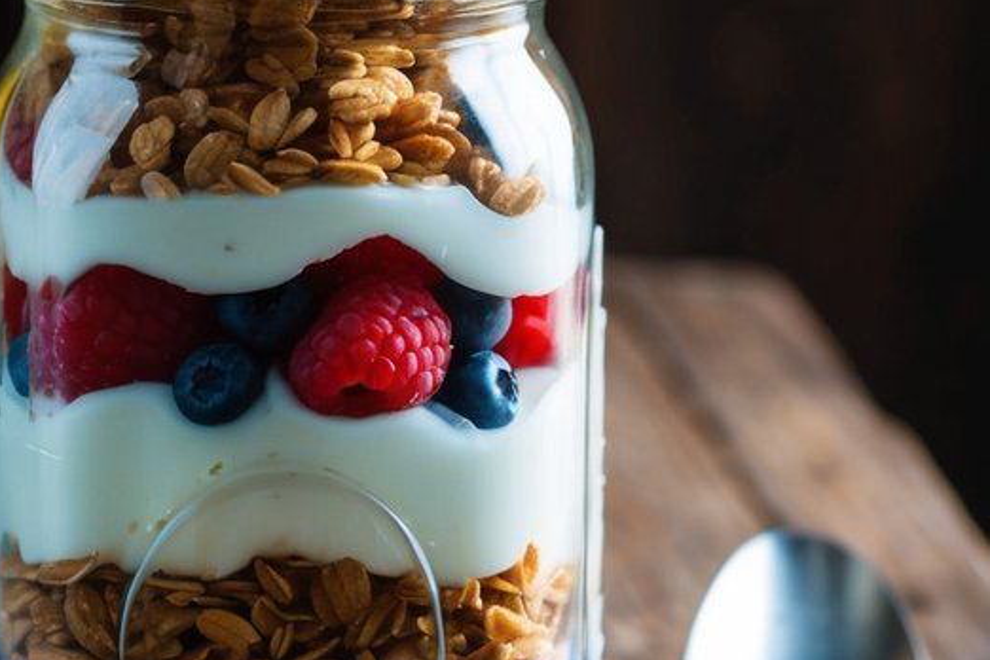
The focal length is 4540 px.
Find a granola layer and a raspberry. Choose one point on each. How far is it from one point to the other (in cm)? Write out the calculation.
Granola layer: at (274, 636), depth ≈ 56.6 cm
Raspberry: at (112, 330), depth ≈ 56.5 cm
Gap in the image plane ≈ 4.3 cm
Depth gap = 56.6 - 56.5 = 0.1 cm
Distance = √(gap in the image plane² + depth gap²) = √(4.3² + 0.1²) = 4.3 cm
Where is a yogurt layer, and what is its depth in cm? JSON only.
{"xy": [287, 478], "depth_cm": 56.1}
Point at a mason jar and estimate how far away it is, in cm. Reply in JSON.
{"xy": [287, 420], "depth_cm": 56.0}
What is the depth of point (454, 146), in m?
0.563
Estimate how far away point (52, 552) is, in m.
0.577
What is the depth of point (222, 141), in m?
0.555
